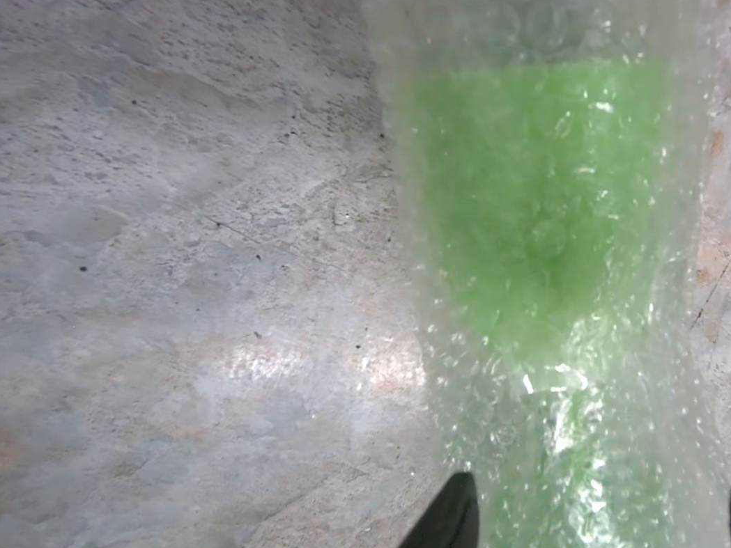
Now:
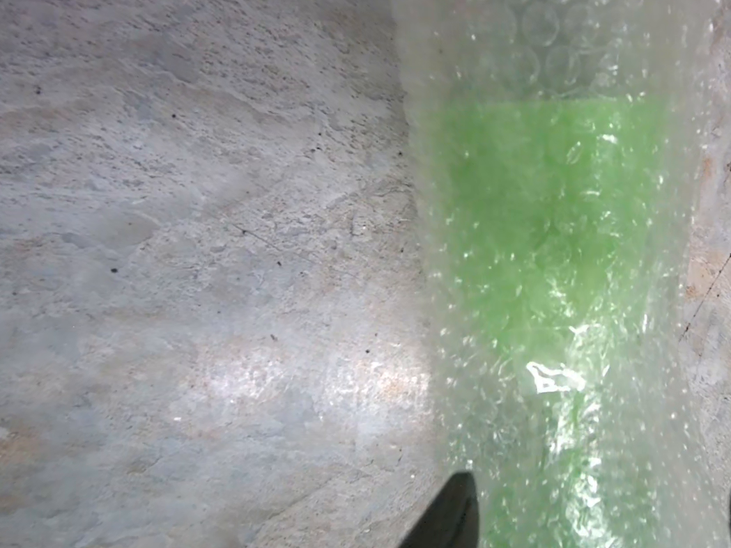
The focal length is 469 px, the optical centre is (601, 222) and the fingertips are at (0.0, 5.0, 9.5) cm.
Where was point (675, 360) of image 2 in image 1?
[686, 349]
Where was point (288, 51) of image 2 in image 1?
[253, 27]
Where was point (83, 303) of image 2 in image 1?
[53, 304]
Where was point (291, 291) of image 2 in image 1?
[273, 286]
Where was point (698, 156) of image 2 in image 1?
[706, 125]
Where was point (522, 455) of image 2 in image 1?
[522, 457]
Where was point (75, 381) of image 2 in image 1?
[52, 385]
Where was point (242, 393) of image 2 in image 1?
[228, 393]
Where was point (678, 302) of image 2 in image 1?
[687, 288]
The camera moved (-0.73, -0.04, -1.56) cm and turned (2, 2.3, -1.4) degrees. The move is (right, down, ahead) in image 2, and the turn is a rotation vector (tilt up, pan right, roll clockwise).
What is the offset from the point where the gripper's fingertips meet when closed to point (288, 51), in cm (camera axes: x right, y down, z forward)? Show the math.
In image 1: (253, 27)
Lens distortion: small
Corrected for the turn = (253, 27) rotated by (-2, -2.3, 1.4) degrees = (233, 31)
Parallax in x = 233 - 288 = -55 px
Pixels from centre = 233 - 601 = -368 px
Depth = (focal length * move right - pixels from centre * move ahead) / parallax = (469 * (-0.73) - (-368) * (-1.56)) / (-55) = (-342.37 - 574.08) / (-55) = -916.45 / (-55) = 16.7 cm
Right of the camera: about -11.2 cm
Down from the camera: about -5.7 cm
Offset = (right, down, depth) - fingertips = (-11.2, -5.7, 16.7) - (0.0, 5.0, 9.5) = (-11.2, -10.7, 7.2) cm
Would closing now pinch that exact spot? no
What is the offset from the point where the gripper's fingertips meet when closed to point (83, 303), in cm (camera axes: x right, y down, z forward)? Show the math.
In image 1: (53, 304)
Lens distortion: small
Corrected for the turn = (53, 304) rotated by (-2, -2.3, 1.4) degrees = (0, 311)
Parallax in x = 0 - 83 = -83 px
Pixels from centre = 0 - 601 = -601 px
Depth = (focal length * move right - pixels from centre * move ahead) / parallax = (469 * (-0.73) - (-601) * (-1.56)) / (-83) = (-342.37 - 937.56) / (-83) = -1279.93 / (-83) = 15.4 cm
Right of the camera: about -17.1 cm
Down from the camera: about 2.5 cm
Offset = (right, down, depth) - fingertips = (-17.1, 2.5, 15.4) - (0.0, 5.0, 9.5) = (-17.1, -2.5, 5.9) cm
Would closing now pinch that exact spot? no
